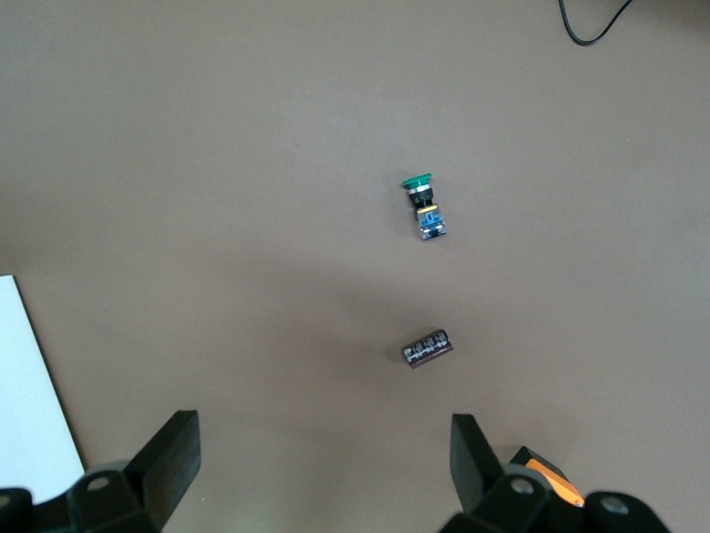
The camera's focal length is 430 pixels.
The surface at (689, 94) sits 53.0 centimeters from the camera.
The real-world distance between the surface at (285, 99) and the surface at (221, 393) is approximately 40.9 centimeters.
The surface at (521, 325) sits 57.9 centimeters from the camera.
The z-distance from the camera to the surface at (221, 393) is 60.4 centimeters.
The range from the camera to the surface at (63, 388) is 60.9 centimeters.
The estimated depth of the surface at (285, 99) from the camera is 54.3 centimeters.
